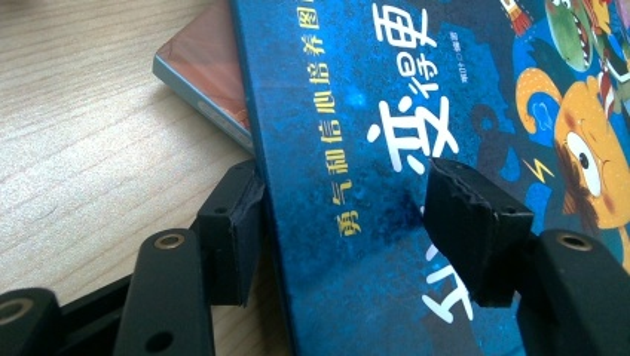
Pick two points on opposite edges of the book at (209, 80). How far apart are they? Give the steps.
True size ≈ 2.0 cm
Opposite edges: (170, 87), (240, 75)
Size in the image = sqrt((240 - 170)^2 + (87 - 75)^2) = 71 px
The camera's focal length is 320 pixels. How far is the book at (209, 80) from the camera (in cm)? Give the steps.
Distance = focal length * true size / size in the image = 320 * 2.0 / 71 = 9.0 cm
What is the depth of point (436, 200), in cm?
8.8
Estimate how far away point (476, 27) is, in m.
0.14
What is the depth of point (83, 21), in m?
0.10
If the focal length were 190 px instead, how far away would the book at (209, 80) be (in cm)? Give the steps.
Distance = focal length * true size / size in the image = 190 * 2.0 / 71 = 5.4 cm
